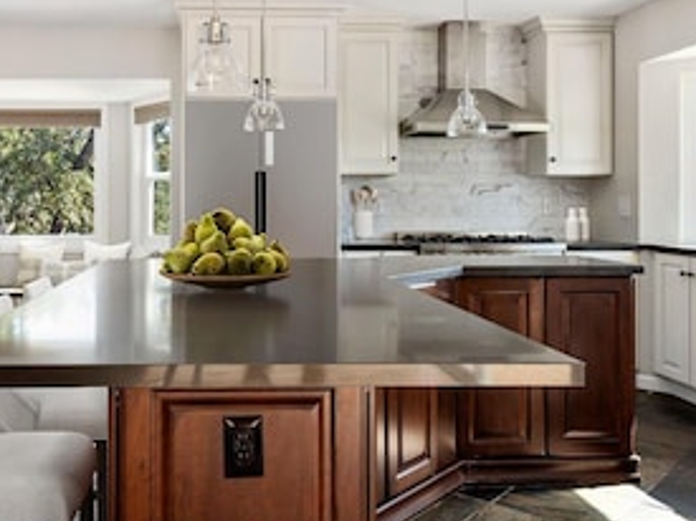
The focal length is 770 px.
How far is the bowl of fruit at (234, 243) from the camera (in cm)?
233.9
